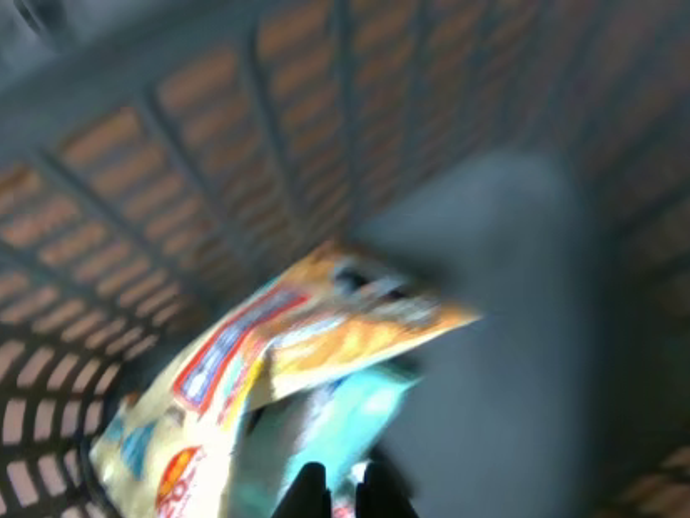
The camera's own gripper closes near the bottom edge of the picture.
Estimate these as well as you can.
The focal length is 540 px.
Q: How far does the small packet at (343, 314) sit from the gripper fingertips (inches)?
A: about 7.1 in
